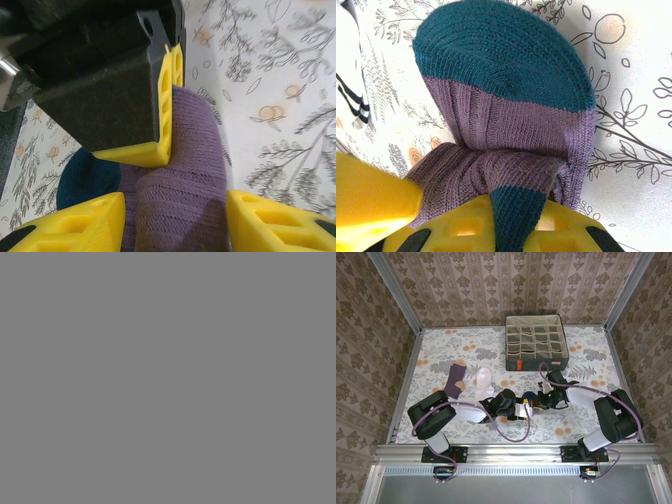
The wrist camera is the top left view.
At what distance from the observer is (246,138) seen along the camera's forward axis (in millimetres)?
129

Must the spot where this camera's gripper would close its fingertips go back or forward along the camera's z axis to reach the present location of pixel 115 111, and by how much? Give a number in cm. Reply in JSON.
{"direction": "back", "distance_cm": 1.8}

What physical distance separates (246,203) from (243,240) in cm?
1.2

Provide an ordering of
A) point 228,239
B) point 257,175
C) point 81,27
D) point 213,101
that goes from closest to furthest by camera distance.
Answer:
point 81,27
point 228,239
point 257,175
point 213,101

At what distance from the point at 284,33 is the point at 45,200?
243 mm

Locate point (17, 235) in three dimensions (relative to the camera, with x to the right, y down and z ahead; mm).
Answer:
(-46, 33, 61)

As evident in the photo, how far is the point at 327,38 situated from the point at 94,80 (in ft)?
0.470

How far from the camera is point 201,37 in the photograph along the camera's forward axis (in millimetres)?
173

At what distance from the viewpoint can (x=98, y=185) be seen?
14.6 centimetres

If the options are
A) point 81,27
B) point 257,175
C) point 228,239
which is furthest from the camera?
point 257,175

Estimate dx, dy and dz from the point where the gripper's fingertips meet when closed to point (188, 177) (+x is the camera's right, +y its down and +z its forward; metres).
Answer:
(0.007, -0.010, 0.005)

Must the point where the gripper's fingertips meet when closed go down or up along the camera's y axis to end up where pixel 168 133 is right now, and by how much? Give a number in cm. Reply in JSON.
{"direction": "up", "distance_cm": 3.1}

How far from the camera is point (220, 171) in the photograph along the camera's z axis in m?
0.105

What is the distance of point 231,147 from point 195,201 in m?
0.051

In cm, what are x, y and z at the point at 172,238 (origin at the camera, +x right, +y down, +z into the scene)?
(0.1, 4.8, 8.8)

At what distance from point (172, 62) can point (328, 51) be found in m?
0.102

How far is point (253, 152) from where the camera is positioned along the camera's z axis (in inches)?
4.90

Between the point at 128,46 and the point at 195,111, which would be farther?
the point at 195,111

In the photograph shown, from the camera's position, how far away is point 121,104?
0.074 metres

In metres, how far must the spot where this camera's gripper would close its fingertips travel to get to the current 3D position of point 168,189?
0.006

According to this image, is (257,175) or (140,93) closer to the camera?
(140,93)

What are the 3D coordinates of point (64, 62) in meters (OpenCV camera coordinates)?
(-0.041, -0.025, 0.079)

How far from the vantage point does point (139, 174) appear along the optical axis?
11.1 cm

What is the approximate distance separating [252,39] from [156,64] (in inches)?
4.49

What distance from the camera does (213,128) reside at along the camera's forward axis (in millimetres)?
111

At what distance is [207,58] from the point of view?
0.163 metres

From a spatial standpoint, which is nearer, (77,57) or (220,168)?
(77,57)
